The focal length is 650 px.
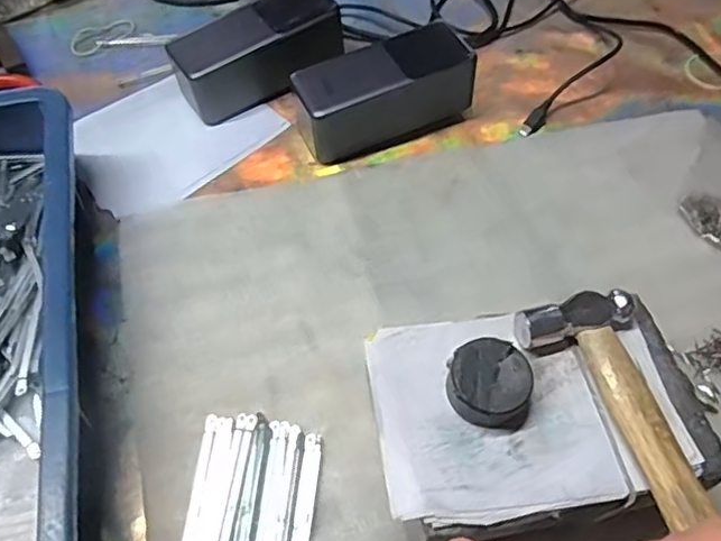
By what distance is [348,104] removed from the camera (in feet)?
1.462

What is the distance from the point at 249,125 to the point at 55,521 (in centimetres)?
31.0

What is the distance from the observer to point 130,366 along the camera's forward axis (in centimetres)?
39.2

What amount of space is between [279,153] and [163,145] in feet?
0.286

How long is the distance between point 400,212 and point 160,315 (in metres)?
0.175

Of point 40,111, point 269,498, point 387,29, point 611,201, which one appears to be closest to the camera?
point 269,498

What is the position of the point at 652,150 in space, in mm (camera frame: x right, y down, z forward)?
(212, -87, 479)

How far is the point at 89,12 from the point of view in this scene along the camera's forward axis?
554 mm

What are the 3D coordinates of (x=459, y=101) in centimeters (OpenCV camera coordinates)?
(7.2, -12.3, 47.5)

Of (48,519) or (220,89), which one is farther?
(220,89)

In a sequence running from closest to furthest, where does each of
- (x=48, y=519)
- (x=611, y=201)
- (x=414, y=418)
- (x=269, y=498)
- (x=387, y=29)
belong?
(x=48, y=519)
(x=414, y=418)
(x=269, y=498)
(x=611, y=201)
(x=387, y=29)

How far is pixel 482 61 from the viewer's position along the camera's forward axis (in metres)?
0.538

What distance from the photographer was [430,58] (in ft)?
1.511

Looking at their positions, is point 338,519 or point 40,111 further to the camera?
point 40,111

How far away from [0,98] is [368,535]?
1.133 feet

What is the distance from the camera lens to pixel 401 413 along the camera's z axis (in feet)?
1.042

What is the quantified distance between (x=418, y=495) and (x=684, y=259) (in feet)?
0.861

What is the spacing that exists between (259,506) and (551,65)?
0.404 metres

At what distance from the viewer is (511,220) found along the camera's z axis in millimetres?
452

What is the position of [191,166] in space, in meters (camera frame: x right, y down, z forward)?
(-0.124, -0.076, 0.472)

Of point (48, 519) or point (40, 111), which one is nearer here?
point (48, 519)

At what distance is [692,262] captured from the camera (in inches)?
17.29

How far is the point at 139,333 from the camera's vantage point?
40.1cm
